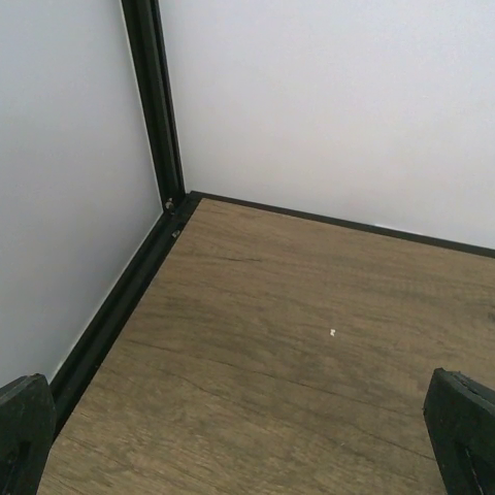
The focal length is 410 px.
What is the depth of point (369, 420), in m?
0.362
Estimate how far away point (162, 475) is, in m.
0.335
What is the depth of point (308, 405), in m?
0.373
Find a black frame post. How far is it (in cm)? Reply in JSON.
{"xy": [156, 71], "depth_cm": 47.6}
